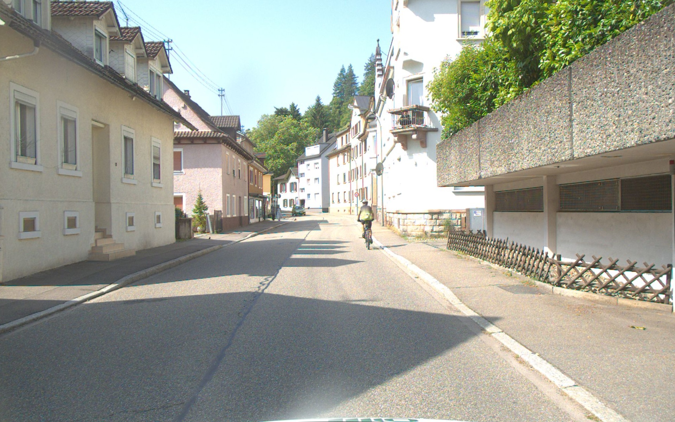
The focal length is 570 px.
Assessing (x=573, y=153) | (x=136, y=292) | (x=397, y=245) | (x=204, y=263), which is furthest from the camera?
(x=397, y=245)

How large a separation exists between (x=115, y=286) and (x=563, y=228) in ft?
33.2

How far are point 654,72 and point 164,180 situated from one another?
800 inches

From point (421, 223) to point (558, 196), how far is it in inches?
521

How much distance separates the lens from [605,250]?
1095cm

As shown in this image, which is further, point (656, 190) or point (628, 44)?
point (656, 190)

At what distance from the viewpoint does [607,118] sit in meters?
7.31

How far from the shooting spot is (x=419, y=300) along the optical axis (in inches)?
374

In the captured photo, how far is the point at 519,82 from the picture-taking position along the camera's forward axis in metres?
11.2

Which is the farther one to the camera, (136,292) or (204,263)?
(204,263)

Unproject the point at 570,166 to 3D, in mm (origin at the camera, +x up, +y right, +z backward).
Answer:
(721, 4132, -10333)

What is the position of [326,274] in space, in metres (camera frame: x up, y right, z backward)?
(-1.47, -0.38, -13.03)

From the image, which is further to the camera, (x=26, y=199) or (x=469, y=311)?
(x=26, y=199)

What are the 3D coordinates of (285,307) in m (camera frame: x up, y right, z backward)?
(-1.48, -0.89, -8.82)

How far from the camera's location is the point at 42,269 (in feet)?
44.7

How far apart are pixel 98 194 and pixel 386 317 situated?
42.9ft

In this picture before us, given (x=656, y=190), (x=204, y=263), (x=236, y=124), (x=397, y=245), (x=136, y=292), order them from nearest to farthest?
1. (x=656, y=190)
2. (x=136, y=292)
3. (x=204, y=263)
4. (x=397, y=245)
5. (x=236, y=124)

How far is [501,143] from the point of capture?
462 inches

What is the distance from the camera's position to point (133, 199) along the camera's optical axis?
19870 millimetres

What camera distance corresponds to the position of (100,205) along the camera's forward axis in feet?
58.8

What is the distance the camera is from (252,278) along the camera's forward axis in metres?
12.7

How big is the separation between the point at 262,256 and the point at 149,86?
838 centimetres

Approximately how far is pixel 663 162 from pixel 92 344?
8.75m
